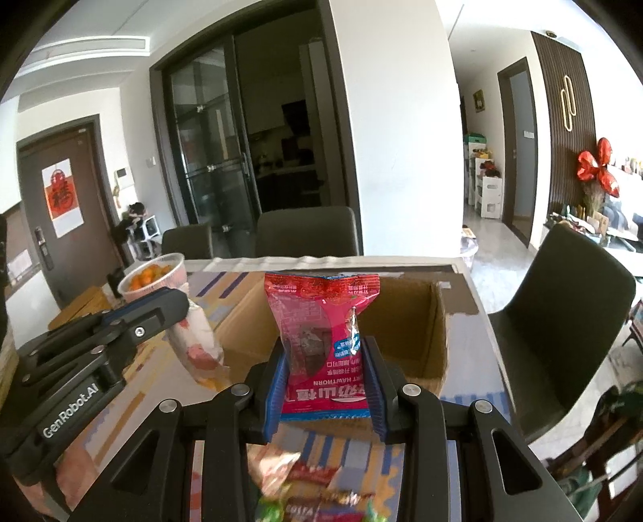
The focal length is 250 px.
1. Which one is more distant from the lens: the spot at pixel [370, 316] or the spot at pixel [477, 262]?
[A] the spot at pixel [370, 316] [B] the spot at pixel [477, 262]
B
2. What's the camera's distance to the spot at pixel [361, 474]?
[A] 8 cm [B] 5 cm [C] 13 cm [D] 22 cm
D
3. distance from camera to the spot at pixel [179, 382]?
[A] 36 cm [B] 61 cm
A
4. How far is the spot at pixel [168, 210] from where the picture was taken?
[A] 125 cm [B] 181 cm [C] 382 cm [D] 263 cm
B
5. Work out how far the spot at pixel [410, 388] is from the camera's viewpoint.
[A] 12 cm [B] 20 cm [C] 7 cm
C
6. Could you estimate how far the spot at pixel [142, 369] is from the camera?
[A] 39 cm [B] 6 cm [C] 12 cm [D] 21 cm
A
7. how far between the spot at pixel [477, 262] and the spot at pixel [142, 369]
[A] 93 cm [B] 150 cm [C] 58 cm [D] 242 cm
D
